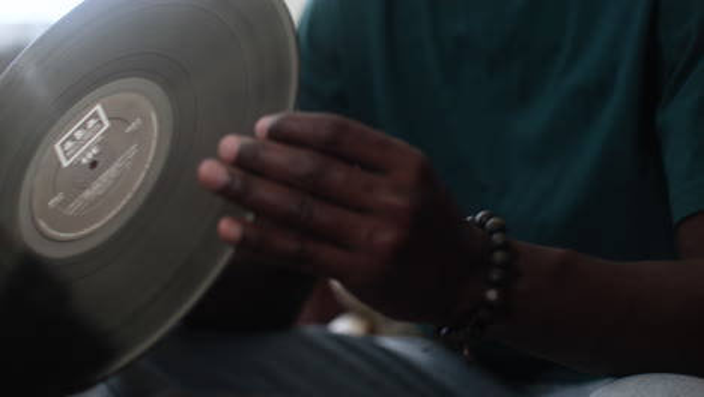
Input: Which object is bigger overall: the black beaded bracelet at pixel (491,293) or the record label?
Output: the record label
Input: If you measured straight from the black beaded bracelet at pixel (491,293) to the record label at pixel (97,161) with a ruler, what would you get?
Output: 22.1 centimetres
